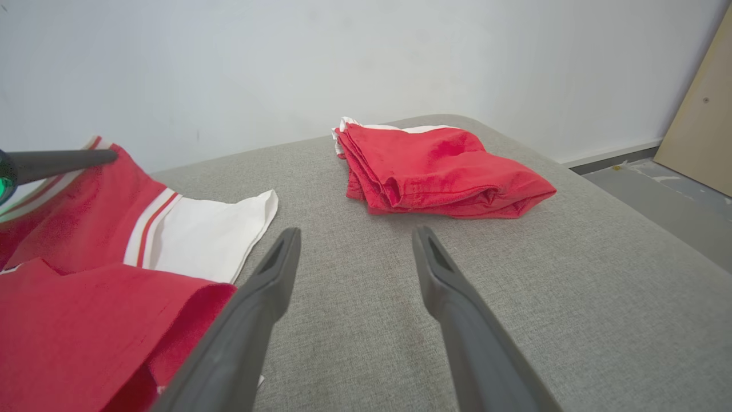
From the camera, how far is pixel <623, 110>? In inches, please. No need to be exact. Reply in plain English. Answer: The distance from the camera to pixel <623, 110> is 29 inches.
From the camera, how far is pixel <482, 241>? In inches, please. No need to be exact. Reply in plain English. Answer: The distance from the camera to pixel <482, 241> is 9 inches.
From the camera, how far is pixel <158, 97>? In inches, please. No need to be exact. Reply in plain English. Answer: The distance from the camera to pixel <158, 97> is 19 inches.
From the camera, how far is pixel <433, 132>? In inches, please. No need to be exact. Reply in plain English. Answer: The distance from the camera to pixel <433, 132> is 12 inches.
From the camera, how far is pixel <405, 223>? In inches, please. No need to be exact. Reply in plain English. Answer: The distance from the camera to pixel <405, 223> is 9 inches.
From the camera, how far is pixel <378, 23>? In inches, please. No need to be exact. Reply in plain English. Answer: The distance from the camera to pixel <378, 23> is 20 inches.
